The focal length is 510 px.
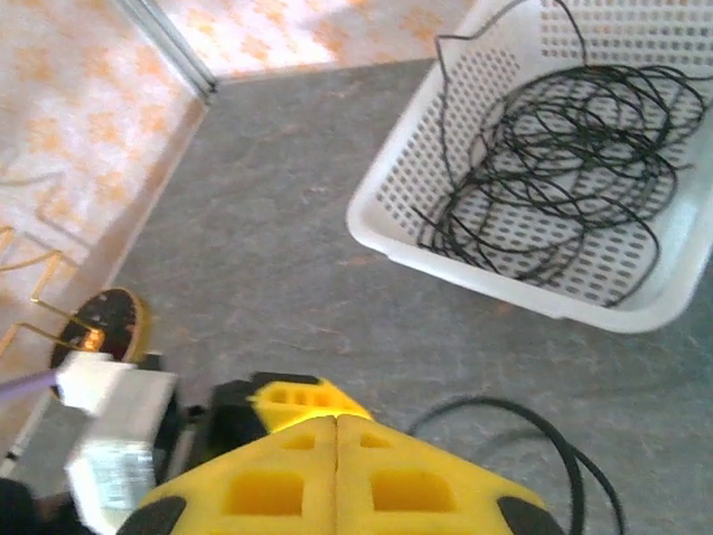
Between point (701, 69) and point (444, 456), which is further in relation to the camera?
point (701, 69)

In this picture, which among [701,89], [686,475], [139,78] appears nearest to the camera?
[686,475]

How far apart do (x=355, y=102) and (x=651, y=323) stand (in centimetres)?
48.9

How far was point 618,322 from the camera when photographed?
320 millimetres

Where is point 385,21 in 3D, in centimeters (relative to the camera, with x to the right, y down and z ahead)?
(3.9, -32.9, 66.9)

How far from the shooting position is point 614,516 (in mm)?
361

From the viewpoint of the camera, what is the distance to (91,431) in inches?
7.31

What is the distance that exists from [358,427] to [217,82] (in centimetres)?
91.6

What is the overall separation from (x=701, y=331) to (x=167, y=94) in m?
0.819

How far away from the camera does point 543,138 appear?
52.3 centimetres

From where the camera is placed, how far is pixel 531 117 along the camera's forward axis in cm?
54.3

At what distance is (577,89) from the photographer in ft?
1.759

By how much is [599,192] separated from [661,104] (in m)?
0.109

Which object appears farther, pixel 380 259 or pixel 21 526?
pixel 380 259

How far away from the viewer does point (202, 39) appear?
2.683 feet

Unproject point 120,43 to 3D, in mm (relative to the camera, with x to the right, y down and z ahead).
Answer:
(-368, -348, 763)

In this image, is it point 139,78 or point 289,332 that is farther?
point 139,78

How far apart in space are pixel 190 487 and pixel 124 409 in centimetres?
14.7

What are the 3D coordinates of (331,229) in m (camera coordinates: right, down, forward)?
(-0.030, -0.044, 0.593)

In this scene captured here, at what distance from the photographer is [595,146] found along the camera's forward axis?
1.602 feet

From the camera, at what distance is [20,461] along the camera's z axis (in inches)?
24.40

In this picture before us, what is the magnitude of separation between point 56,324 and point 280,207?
39.2 centimetres

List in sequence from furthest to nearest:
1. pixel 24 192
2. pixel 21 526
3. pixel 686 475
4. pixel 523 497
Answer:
pixel 24 192 → pixel 686 475 → pixel 21 526 → pixel 523 497
